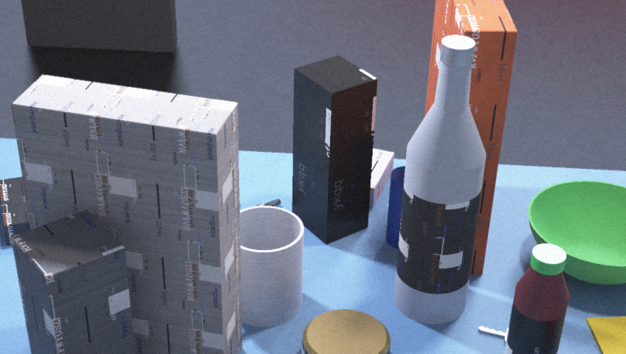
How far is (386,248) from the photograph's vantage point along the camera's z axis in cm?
115.0

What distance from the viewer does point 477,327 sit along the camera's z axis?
1041mm

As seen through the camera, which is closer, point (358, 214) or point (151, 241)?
point (151, 241)

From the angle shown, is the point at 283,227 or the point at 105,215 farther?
the point at 283,227

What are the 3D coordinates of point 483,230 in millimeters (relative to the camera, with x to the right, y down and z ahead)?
(182, 57, 1081)

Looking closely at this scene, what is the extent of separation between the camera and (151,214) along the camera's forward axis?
2.854ft

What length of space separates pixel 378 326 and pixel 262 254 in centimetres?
13.3

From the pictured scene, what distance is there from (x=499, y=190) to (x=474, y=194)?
0.30 meters

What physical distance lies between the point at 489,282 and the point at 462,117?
0.24m

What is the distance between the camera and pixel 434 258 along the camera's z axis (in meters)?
1.00

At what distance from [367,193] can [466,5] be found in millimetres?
258

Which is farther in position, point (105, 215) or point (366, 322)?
point (366, 322)

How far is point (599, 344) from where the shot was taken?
1.02 m

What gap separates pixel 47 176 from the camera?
34.51 inches

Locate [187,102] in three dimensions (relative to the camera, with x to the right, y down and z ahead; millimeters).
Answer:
(-106, -63, 854)

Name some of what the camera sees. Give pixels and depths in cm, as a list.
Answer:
- mug [270, 268]: 99.4 cm
- bottle [539, 304]: 91.2 cm

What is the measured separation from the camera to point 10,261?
1.11m

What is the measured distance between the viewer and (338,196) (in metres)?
1.13
